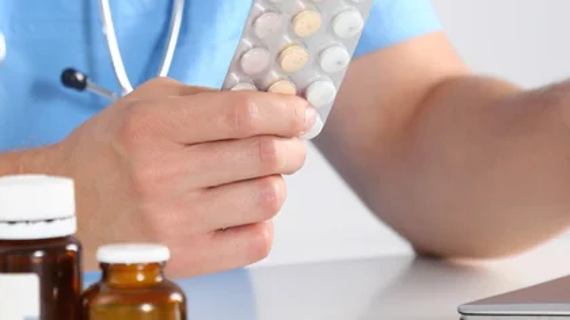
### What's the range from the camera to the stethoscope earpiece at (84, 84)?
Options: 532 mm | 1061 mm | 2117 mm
1061 mm

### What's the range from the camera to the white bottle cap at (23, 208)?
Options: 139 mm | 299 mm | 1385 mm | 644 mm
644 mm

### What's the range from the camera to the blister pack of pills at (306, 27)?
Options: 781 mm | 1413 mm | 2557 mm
781 mm

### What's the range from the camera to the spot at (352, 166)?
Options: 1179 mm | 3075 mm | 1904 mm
1179 mm

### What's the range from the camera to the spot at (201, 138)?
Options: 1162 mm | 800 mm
800 mm

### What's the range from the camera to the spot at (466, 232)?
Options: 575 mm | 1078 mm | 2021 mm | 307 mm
1078 mm

